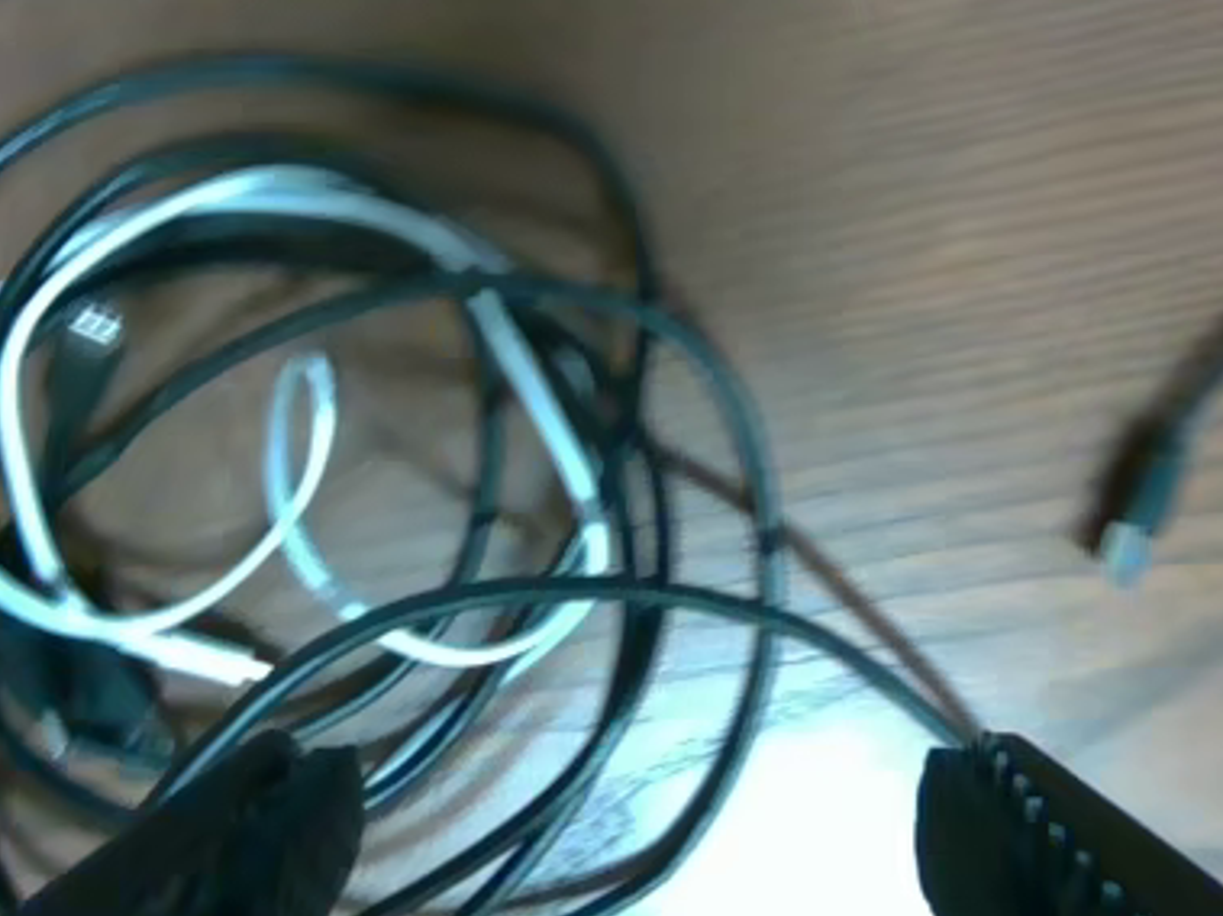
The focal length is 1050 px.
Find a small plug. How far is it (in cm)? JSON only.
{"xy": [1140, 488], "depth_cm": 22.2}
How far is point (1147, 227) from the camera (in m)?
0.227
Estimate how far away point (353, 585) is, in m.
0.222
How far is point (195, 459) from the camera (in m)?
0.219
